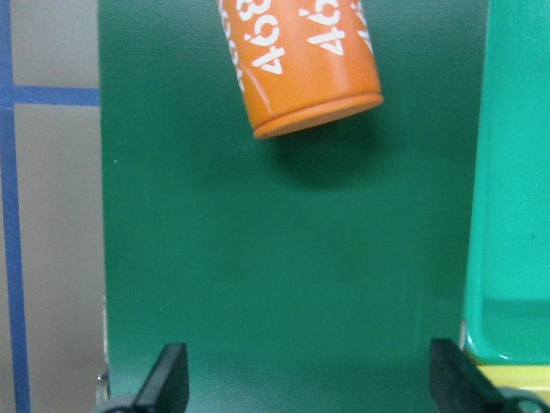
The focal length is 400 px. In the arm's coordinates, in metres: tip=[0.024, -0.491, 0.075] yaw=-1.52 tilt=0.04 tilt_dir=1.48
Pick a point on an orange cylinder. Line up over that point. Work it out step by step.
Orange cylinder: at (302, 58)
Going straight down, the gripper lands at: (306, 342)
Error right in the picture ~ -0.001 m
Error up in the picture ~ 0.109 m
Picture right, in the arm's axes = (cos(yaw), sin(yaw)) = (cos(-1.52), sin(-1.52)) = (0.051, -0.999)
Picture up, in the arm's axes = (-sin(yaw), cos(yaw)) = (0.999, 0.051)
Move = error right * picture right + error up * picture up = -0.001 * (0.051, -0.999) + 0.109 * (0.999, 0.051) = (0.109, 0.007) m
New position = tip + move = (0.024, -0.491) + (0.109, 0.007) = (0.133, -0.484) m
Length of the move = sqrt(0.109**2 + 0.007**2) = 0.109 m
Lined up before moving (within 0.02 m)? 0.109 >= 0.02, so no
